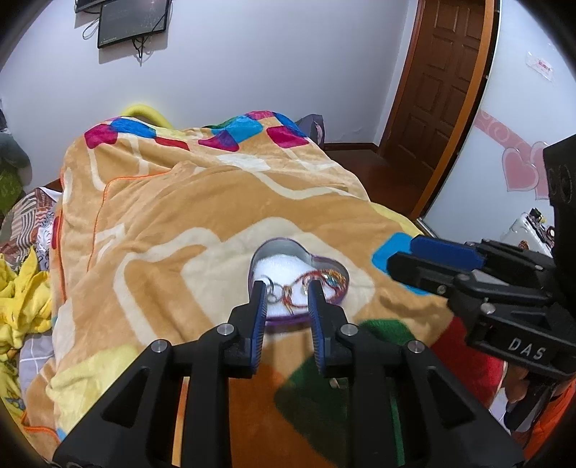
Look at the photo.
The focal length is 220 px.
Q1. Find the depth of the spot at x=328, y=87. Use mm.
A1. 1400 mm

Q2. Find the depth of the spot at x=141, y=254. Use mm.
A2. 219 mm

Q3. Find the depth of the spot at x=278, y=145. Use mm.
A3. 634 mm

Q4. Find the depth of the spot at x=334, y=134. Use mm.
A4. 1774 mm

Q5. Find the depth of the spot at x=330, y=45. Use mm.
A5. 1128 mm

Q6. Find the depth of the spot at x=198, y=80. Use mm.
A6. 987 mm

